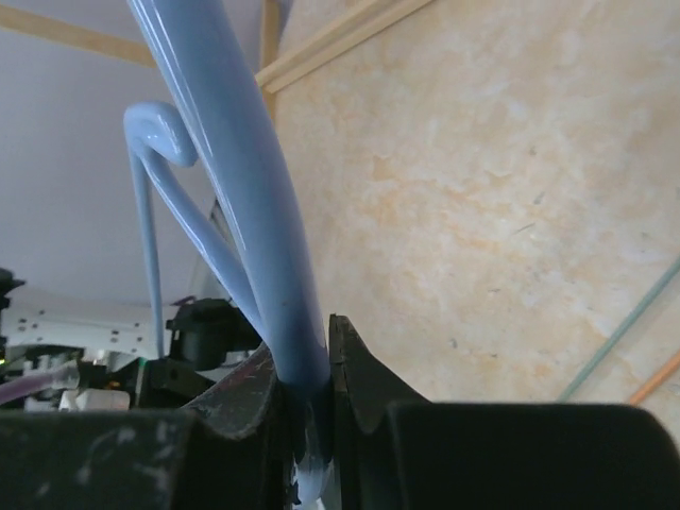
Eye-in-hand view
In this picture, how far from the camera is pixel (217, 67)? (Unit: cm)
About 6.5 centimeters
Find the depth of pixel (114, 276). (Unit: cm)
About 84.9 centimeters
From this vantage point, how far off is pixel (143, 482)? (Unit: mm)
About 30 millimeters
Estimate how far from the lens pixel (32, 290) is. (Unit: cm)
About 54.2 centimeters
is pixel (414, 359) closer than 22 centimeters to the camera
No
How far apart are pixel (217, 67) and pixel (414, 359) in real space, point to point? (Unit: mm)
About 418 millimeters
